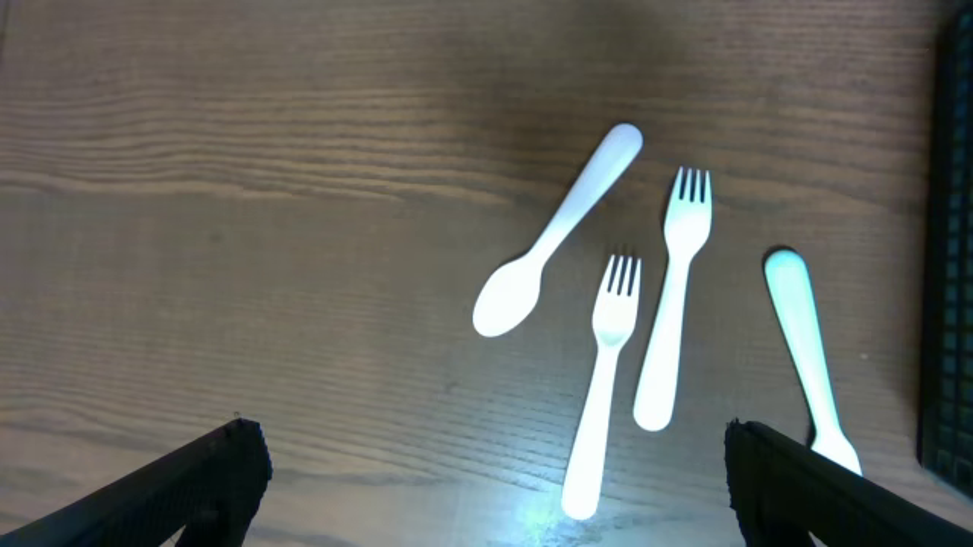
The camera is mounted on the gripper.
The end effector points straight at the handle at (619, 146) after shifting 8 cm right and 1 cm up.
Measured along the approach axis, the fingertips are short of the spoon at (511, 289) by 21 cm.
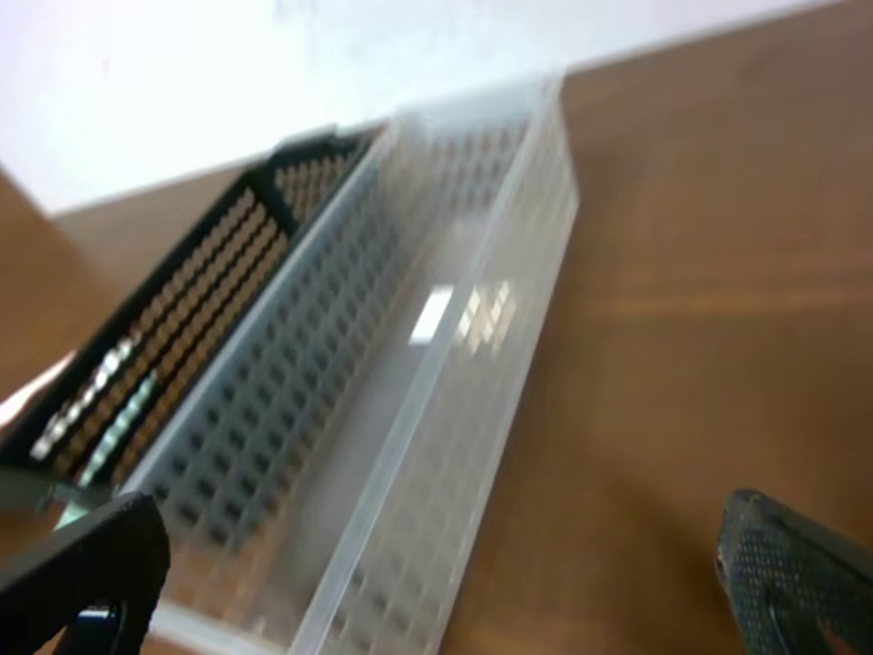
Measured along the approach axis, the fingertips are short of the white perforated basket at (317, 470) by 18 cm.
